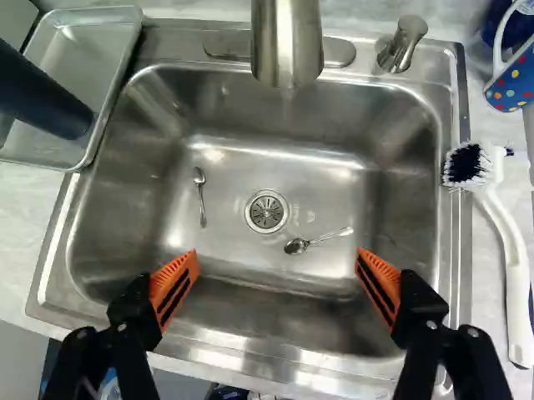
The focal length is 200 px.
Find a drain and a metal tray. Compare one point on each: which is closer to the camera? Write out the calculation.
Drain: pixel (265, 210), depth: about 51.8 cm
Metal tray: pixel (82, 46), depth: about 37.8 cm
Depths: 37.8 < 51.8
Closer to the camera: metal tray
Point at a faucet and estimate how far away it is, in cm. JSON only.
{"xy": [394, 58], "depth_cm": 30.8}
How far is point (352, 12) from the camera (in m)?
0.334
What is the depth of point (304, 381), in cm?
25.2
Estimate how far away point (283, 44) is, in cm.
12.4
